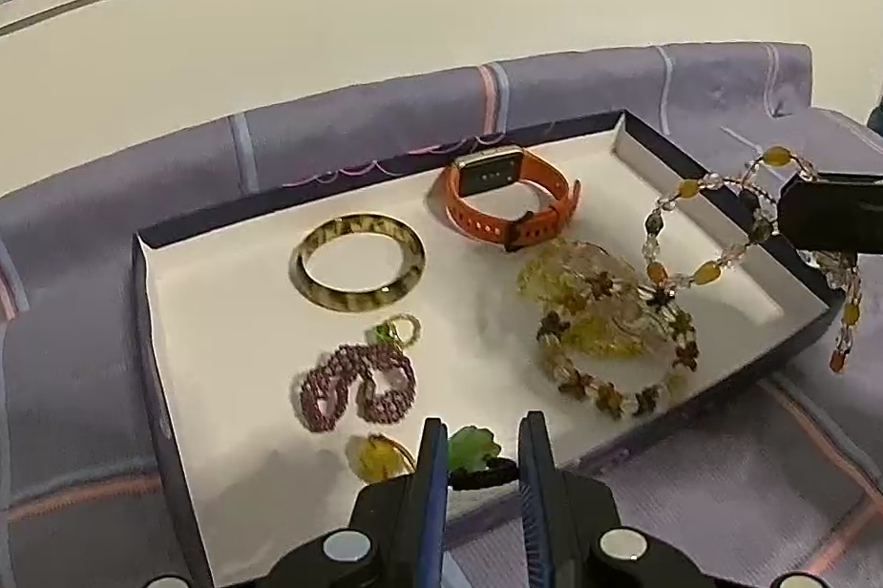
How far is it from the tray near (229, 335) over to the green charm near (473, 447), in centimetres? A rough figure will do. Leave out the unit.
Answer: 16
Work out how far the tray near (229, 335) is from the camera's viewpoint. (in centimetres) A rough figure will do. Leave out the unit.
Answer: 24
Out of the orange watch near (500, 166) and the green charm near (473, 447), which is closer in?
Answer: green charm
